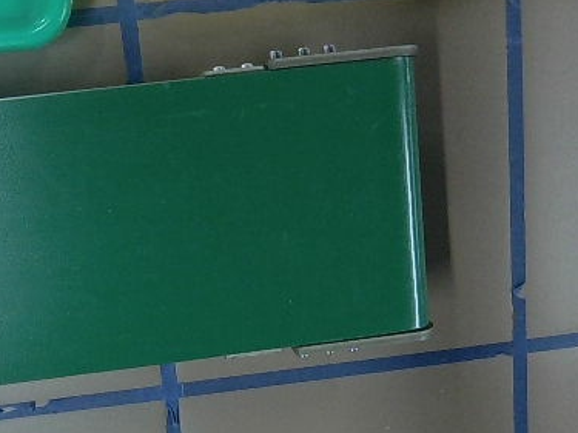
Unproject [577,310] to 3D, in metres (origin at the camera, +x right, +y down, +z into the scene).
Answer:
(0.195, 0.064, 0.503)

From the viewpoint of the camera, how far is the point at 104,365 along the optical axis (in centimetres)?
37.8

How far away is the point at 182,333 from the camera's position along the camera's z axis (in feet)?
1.26

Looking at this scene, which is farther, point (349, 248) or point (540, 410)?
point (540, 410)

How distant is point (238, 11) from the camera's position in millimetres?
438

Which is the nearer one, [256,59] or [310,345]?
[310,345]

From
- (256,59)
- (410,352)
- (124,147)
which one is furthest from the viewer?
(410,352)

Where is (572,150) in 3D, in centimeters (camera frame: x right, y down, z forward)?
(18.2, -4.2, 48.7)

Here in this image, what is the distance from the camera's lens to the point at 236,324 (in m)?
0.39

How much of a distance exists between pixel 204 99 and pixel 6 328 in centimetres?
16.1

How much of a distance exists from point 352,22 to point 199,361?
0.23m

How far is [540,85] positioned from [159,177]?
0.26 m

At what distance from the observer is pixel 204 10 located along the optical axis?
1.425ft

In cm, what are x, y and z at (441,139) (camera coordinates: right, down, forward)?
(9.6, -4.8, 47.0)

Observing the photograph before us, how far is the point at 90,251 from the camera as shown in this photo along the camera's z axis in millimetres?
373

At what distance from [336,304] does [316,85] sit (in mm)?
118

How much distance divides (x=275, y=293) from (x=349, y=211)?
6.0 cm

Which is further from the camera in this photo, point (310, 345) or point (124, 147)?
point (310, 345)

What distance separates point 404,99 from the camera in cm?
39.2

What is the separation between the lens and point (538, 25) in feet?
1.55

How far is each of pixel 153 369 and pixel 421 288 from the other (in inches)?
7.05

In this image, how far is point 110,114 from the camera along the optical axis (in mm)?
367

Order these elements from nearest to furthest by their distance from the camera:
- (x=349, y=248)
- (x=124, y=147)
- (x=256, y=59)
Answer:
(x=124, y=147)
(x=349, y=248)
(x=256, y=59)
